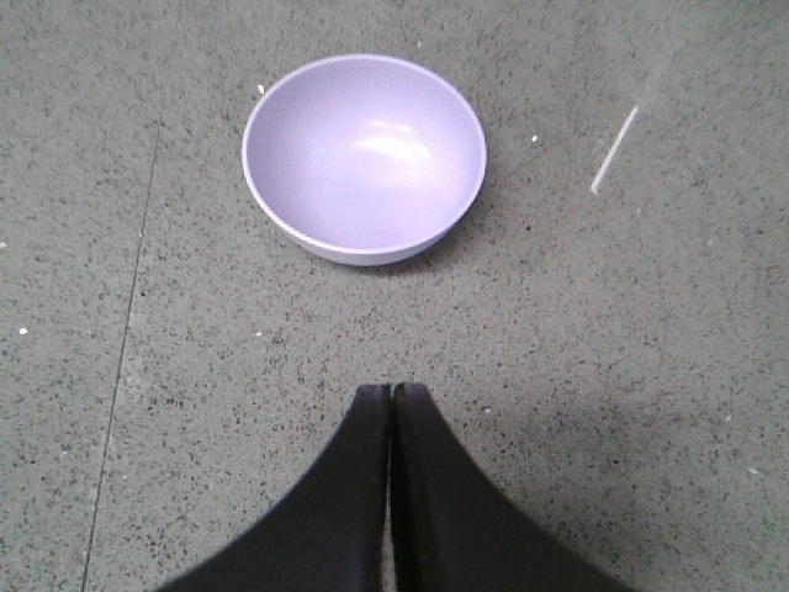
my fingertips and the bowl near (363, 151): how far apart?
About 0.29 meters.
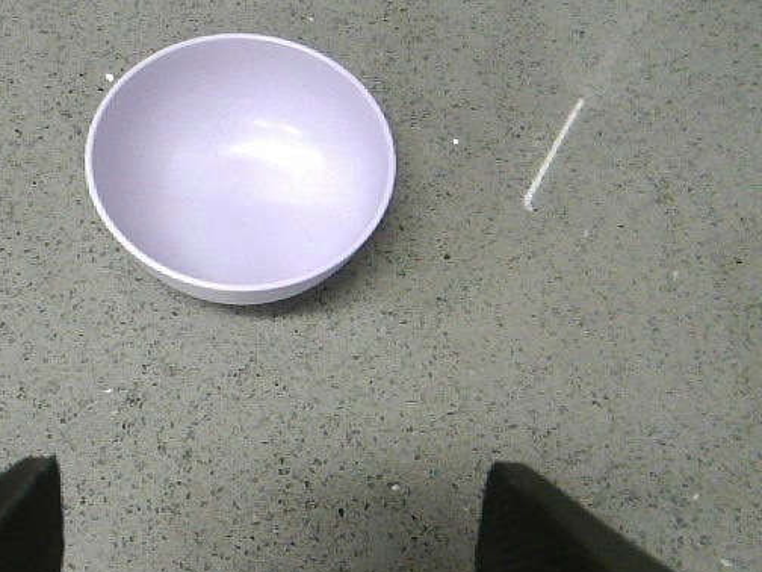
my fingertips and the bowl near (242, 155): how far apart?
About 0.28 meters.
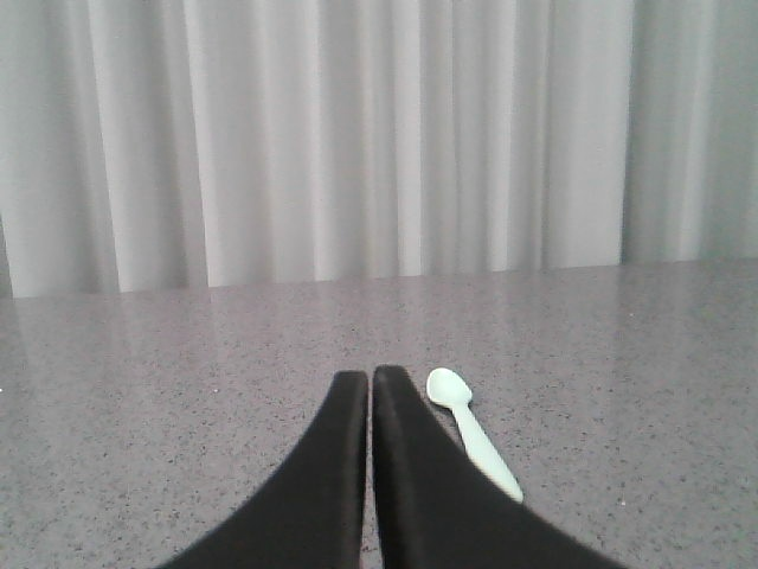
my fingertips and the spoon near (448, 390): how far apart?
About 0.33 meters.
